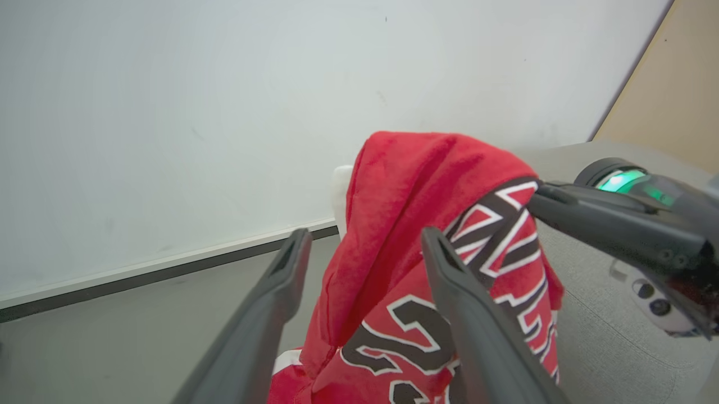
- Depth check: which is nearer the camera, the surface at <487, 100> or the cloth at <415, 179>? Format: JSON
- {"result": "cloth at <415, 179>"}
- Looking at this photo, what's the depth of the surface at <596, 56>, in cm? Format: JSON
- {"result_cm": 106.1}
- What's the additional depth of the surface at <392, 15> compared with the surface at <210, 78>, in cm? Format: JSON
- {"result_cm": 9.4}
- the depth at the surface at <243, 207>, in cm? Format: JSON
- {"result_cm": 69.7}
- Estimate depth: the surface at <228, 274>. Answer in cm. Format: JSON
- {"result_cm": 74.0}
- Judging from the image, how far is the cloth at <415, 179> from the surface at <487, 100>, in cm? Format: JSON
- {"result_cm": 95.2}
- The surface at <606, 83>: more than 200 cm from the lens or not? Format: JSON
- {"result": false}
